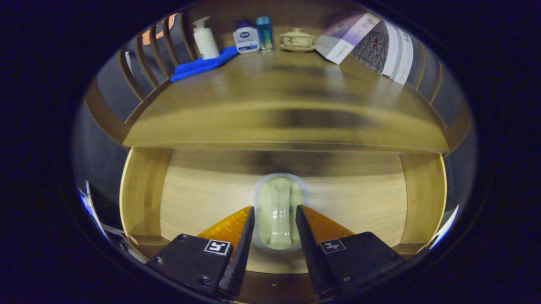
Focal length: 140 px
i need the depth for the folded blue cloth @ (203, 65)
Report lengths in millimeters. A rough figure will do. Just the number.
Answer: 182
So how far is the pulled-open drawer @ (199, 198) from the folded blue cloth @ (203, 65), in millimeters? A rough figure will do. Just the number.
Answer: 286
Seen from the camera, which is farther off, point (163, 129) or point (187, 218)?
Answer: point (187, 218)
